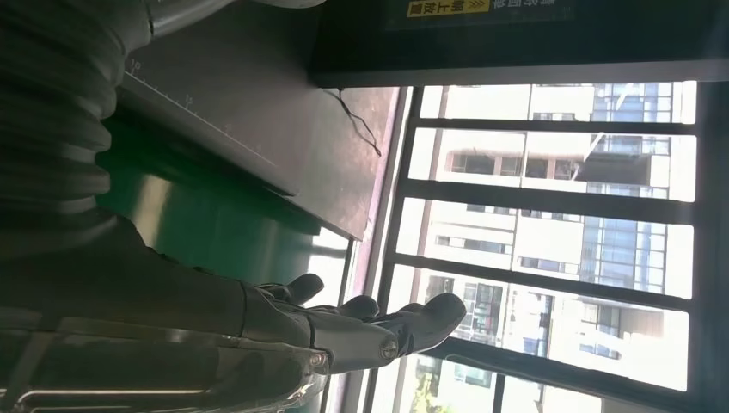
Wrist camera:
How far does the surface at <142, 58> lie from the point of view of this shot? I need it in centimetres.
About 25.7 cm.
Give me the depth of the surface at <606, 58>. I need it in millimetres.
About 347 mm.
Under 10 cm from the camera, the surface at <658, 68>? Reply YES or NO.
NO.
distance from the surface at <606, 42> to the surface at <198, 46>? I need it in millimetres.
About 370 mm.
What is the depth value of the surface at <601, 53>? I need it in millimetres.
About 349 mm.
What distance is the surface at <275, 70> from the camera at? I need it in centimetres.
About 39.9 cm.
